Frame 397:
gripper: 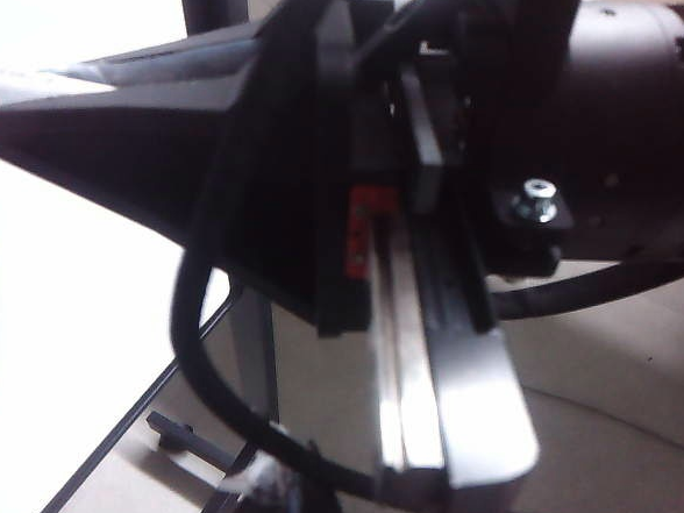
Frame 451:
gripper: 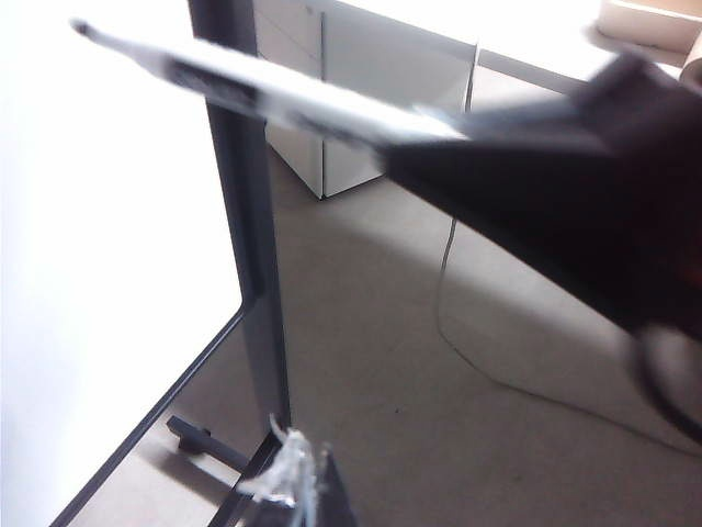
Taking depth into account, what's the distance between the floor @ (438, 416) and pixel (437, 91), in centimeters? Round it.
86 cm
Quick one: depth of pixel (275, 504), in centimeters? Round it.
8 cm
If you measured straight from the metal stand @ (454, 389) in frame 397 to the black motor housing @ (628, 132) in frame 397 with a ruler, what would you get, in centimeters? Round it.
6 cm
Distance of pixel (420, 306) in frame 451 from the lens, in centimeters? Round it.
123 cm
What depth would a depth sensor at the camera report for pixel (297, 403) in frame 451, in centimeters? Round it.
104 cm
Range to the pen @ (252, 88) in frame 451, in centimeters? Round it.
14 cm
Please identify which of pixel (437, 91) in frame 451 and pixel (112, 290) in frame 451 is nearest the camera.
Pixel (112, 290) in frame 451
